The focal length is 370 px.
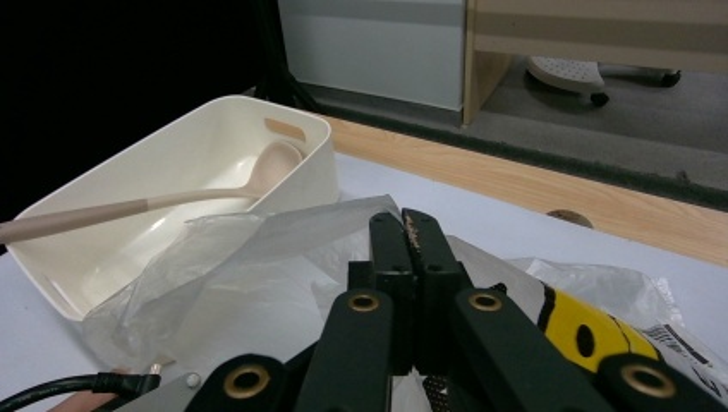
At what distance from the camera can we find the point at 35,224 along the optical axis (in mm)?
323

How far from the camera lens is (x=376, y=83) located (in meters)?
1.71

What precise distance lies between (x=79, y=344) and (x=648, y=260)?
524 mm

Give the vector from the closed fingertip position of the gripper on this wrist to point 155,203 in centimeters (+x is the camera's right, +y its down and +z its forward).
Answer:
(-22.0, -0.9, 26.5)

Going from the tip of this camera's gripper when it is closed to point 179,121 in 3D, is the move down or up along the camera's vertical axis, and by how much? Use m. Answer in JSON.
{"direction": "up", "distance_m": 0.107}

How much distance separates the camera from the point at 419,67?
154.0 cm

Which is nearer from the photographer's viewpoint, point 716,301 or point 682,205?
point 716,301

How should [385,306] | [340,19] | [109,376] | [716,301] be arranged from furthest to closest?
[340,19] > [716,301] > [109,376] > [385,306]

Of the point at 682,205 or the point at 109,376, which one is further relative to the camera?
the point at 682,205

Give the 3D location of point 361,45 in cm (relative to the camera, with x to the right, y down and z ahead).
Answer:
(-0.8, -69.3, 161.0)

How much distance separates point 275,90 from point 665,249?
1.52 meters

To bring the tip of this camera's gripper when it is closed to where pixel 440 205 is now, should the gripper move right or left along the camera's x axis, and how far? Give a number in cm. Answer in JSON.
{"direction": "right", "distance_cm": 7.6}

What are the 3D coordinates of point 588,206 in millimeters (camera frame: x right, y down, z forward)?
(247, 1, 407)

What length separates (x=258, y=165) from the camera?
1.540ft

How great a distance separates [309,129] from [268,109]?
0.07 metres

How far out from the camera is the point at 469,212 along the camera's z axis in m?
0.40

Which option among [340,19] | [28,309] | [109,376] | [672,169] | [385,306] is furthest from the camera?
[340,19]

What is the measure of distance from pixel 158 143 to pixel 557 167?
51.26 inches

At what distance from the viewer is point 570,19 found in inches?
45.92

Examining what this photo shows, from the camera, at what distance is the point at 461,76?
1473 millimetres

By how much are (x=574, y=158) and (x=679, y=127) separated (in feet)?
1.45

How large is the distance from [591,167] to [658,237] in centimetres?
108.8

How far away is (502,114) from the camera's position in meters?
1.63

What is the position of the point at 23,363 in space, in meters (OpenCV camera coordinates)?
(-0.310, 0.143, 0.339)

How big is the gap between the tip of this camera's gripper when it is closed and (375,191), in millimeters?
330

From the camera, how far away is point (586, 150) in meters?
1.38

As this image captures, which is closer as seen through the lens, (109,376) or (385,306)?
(385,306)
